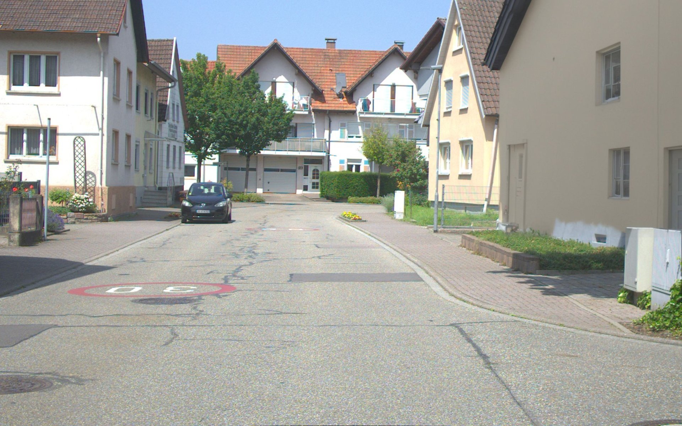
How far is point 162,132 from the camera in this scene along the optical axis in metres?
59.5

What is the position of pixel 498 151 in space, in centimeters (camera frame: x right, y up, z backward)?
(635, 228, -4844)

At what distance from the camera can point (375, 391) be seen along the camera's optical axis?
8.98 m

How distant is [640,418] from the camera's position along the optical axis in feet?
26.5

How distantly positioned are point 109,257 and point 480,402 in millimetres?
16892

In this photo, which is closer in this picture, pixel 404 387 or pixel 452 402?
pixel 452 402

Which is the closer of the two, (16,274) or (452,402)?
(452,402)

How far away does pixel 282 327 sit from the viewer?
1287 centimetres

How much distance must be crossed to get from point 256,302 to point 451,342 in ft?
14.3

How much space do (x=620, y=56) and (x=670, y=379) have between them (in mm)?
15082

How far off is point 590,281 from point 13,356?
10519 millimetres

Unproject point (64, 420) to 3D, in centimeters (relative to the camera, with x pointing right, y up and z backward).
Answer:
(-178, -137, -789)

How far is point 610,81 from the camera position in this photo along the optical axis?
79.5 ft

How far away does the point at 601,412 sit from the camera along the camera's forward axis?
834cm

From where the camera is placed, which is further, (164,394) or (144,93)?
(144,93)

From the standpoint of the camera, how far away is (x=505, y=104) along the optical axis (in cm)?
4839

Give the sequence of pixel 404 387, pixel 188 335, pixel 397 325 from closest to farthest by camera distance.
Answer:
pixel 404 387 < pixel 188 335 < pixel 397 325

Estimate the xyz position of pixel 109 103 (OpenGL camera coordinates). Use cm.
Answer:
(-771, 352, -4095)

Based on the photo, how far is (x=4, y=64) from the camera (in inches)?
1611

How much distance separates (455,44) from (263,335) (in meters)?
43.1

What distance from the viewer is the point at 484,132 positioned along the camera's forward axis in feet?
164

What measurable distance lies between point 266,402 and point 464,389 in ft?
5.19

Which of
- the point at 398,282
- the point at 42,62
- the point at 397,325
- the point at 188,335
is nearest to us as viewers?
the point at 188,335
